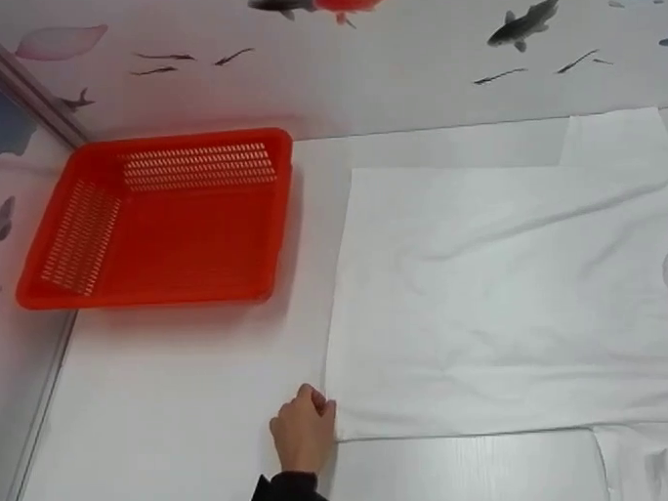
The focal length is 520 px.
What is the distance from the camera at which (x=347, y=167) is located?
84.5 centimetres

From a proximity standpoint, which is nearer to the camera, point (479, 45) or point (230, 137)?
point (479, 45)

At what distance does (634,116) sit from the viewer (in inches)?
29.71

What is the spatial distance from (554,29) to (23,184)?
787 millimetres

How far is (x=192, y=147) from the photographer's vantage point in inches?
32.58

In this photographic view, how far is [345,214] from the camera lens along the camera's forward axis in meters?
0.802

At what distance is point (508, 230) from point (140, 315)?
0.552 metres

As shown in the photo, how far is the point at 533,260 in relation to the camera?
2.245 feet

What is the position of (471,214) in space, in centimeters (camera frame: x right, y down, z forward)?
(20.1, -5.2, 73.9)

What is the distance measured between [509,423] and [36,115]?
0.802 m

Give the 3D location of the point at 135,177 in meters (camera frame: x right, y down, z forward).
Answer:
(-0.319, -0.121, 0.895)

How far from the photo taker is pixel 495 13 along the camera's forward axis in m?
0.641

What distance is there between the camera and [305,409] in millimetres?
625

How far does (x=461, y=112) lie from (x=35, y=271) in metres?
0.638

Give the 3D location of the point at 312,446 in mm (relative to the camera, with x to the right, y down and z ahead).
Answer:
(-21, 211, 588)

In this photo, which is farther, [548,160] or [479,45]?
[548,160]

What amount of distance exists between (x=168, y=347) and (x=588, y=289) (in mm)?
584

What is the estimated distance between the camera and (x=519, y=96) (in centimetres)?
74.9

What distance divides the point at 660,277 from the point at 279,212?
1.747 feet

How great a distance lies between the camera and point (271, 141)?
77.4 cm
